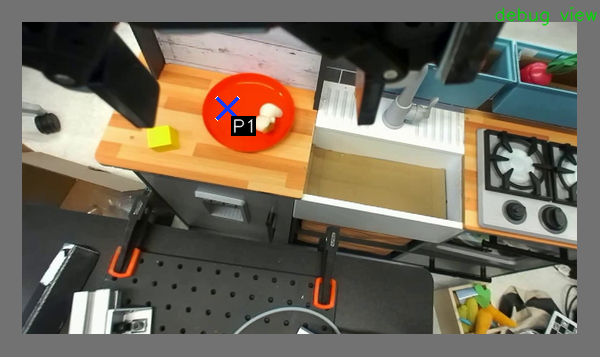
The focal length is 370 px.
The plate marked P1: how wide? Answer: Approximately 190 millimeters.
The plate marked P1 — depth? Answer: Looks like 765 millimeters.
